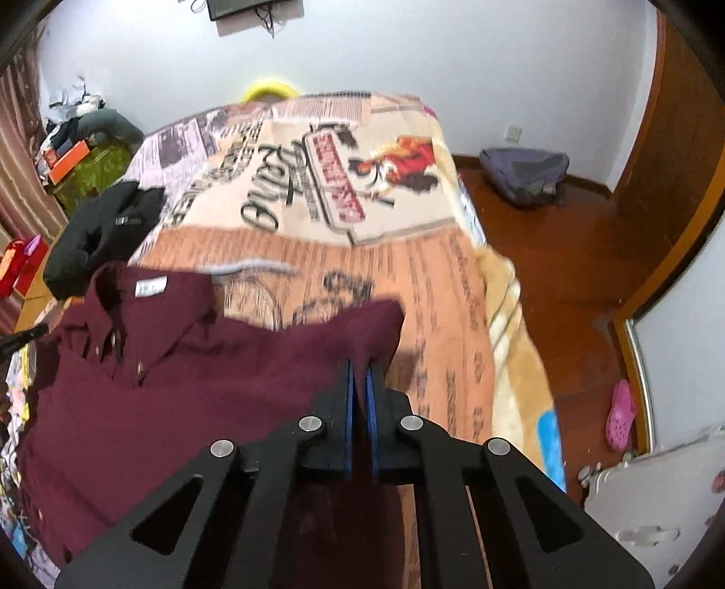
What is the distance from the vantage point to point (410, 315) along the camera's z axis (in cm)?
21.8

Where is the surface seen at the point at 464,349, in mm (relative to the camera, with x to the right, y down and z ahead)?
(86, 39, 204)

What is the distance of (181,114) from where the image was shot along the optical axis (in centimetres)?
106.3

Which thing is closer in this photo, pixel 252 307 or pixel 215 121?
pixel 252 307

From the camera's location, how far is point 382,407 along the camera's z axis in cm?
8.5

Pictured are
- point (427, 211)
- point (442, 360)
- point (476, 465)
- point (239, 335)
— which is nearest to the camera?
point (476, 465)

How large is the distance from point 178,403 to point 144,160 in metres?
0.62

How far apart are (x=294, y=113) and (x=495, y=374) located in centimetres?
59.1

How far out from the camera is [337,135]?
1.561ft

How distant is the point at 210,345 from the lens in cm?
22.2

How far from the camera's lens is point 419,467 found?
6.1 centimetres

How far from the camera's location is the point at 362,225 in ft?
1.19

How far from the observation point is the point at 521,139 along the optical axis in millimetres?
1133

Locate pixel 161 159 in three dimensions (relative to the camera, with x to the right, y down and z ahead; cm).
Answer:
(-44.2, -32.2, 46.8)

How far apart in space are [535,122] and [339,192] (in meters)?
1.39

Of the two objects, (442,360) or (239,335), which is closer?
(442,360)

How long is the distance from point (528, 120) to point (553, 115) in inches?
6.56
